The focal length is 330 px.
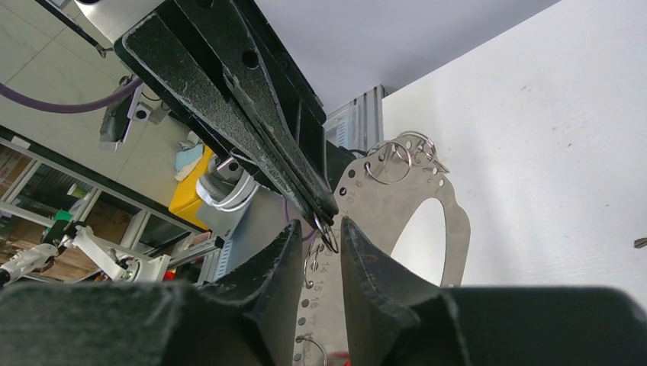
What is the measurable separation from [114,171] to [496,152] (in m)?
2.582

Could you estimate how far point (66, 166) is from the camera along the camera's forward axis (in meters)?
2.187

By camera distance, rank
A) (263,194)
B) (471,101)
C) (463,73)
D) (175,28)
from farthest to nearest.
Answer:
(263,194), (463,73), (471,101), (175,28)

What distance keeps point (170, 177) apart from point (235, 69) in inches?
108.78

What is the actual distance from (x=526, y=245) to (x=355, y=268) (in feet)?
1.260

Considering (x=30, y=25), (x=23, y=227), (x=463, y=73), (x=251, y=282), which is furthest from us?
(x=23, y=227)

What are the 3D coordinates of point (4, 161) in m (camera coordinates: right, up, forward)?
(-2.036, 0.156, 2.078)

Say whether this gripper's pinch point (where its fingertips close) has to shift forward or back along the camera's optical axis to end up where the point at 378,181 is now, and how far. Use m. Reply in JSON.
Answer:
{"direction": "forward", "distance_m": 0.033}

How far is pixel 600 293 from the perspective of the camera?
3.3cm

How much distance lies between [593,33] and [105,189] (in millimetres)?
2739

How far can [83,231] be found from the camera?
106.0 centimetres

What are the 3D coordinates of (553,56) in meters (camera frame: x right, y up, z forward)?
(0.356, 0.201, 0.506)

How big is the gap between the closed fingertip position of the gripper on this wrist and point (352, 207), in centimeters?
3.3

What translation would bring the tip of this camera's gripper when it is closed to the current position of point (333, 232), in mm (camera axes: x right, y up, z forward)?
(6, -5, 11)

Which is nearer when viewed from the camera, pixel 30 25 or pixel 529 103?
pixel 529 103

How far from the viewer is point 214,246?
2.869ft

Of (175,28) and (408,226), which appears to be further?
(408,226)

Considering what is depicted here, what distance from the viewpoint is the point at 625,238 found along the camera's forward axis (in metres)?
0.338

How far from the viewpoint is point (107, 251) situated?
1.024 metres

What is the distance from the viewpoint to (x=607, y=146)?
15.45 inches

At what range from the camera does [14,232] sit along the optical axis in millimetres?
2132

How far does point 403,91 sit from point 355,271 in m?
0.673

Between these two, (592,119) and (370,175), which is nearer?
(370,175)

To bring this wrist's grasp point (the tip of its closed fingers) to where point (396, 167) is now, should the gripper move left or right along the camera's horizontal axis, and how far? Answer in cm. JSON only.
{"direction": "right", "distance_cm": 4.2}

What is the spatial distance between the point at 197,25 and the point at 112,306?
5.95 inches

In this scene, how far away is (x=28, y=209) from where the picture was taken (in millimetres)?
2186

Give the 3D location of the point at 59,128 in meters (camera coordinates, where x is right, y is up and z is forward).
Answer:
(-1.739, 0.377, 2.144)
